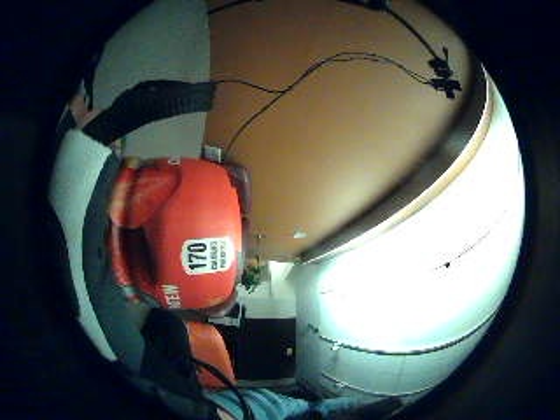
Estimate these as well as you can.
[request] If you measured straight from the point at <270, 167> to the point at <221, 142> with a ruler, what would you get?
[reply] 0.36 meters
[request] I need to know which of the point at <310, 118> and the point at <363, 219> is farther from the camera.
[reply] the point at <363, 219>
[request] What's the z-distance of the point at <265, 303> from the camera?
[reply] 3.67 meters
